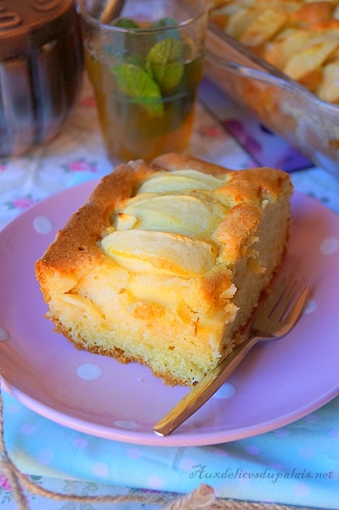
Any idea how far the point at <216, 121> is from the fork handle seen at <203, 390> in millimetres? Format: JSON
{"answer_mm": 249}
Find the distance between the fork handle and the camera. Use millimetres. Format: JSON
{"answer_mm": 318}
Which one is farther, camera-wise: the point at <108, 360> or the point at <216, 121>? Format: JSON
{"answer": "point at <216, 121>"}
please estimate depth for the gold fork
Use millimetres. Format: JSON
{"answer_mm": 355}
Is the point at <179, 103> more remote from the camera than the point at <4, 341>? Format: JSON
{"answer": true}
Could you tell me how far apart the mint leaf seen at <165, 63> and the gold fork seen at <258, 330> really are in millimetres? Format: JSON
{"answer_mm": 151}
